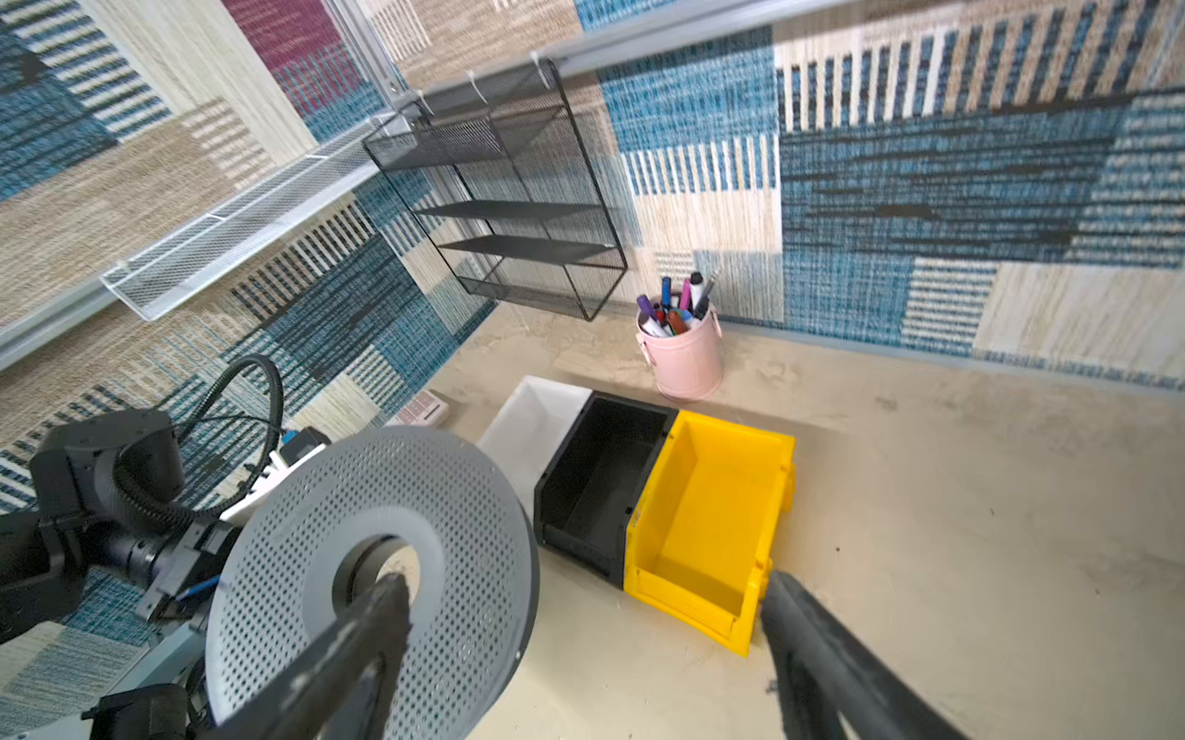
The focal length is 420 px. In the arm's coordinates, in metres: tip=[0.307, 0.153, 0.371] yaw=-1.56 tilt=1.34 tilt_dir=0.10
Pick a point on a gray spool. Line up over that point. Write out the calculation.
Gray spool: at (405, 481)
Where the gripper would land: below the picture
Offset right in the picture ≈ -0.151 m
Offset up in the picture ≈ 0.120 m
Picture right, in the arm's axes = (cos(yaw), sin(yaw)) = (cos(-1.56), sin(-1.56)) = (0.011, -1.000)
Picture up, in the arm's axes = (-sin(yaw), cos(yaw)) = (1.000, 0.011)
Move = offset right * picture right + offset up * picture up = -0.151 * (0.011, -1.000) + 0.120 * (1.000, 0.011) = (0.118, 0.152) m
Target = tip + move = (0.307, 0.153) + (0.118, 0.152) = (0.425, 0.305) m
Distance to move = sqrt(0.118^2 + 0.152^2) = 0.192 m
Lined up to begin with (within 0.02 m)? 0.192 >= 0.02, so no
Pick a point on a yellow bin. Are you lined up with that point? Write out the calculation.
Yellow bin: at (718, 491)
Where the gripper would land: below the picture
Offset right in the picture ≈ 0.041 m
Offset up in the picture ≈ 0.231 m
Picture right, in the arm's axes = (cos(yaw), sin(yaw)) = (cos(-1.56), sin(-1.56)) = (0.011, -1.000)
Picture up, in the arm's axes = (-sin(yaw), cos(yaw)) = (1.000, 0.011)
Move = offset right * picture right + offset up * picture up = 0.041 * (0.011, -1.000) + 0.231 * (1.000, 0.011) = (0.231, -0.038) m
Target = tip + move = (0.307, 0.153) + (0.231, -0.038) = (0.538, 0.115) m
Distance to move = sqrt(0.231^2 + (-0.038)^2) = 0.234 m
Lined up (within 0.02 m)? 0.234 >= 0.02, so no
